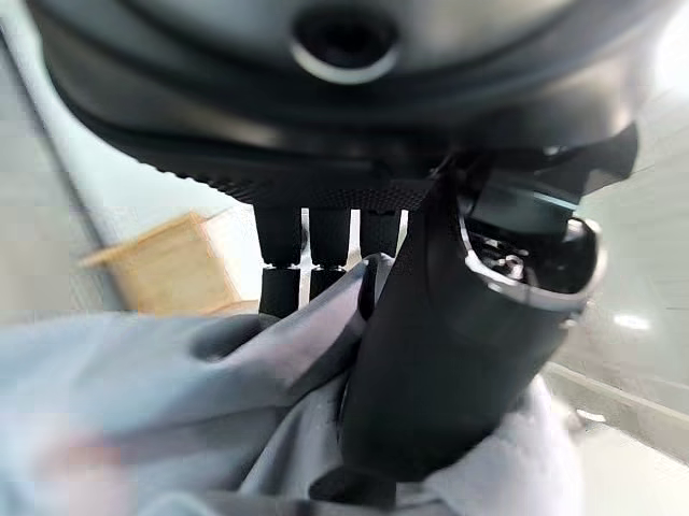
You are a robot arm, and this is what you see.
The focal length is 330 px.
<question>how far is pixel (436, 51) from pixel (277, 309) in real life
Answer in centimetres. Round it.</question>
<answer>11 centimetres.</answer>
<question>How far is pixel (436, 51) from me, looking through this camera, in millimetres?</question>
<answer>43 millimetres.</answer>
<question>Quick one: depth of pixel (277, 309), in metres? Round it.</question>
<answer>0.13 metres.</answer>
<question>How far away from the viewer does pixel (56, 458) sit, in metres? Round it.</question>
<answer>0.08 metres.</answer>
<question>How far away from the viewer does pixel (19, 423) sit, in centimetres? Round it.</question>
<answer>8 centimetres.</answer>
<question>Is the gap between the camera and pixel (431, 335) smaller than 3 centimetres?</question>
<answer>Nope.</answer>
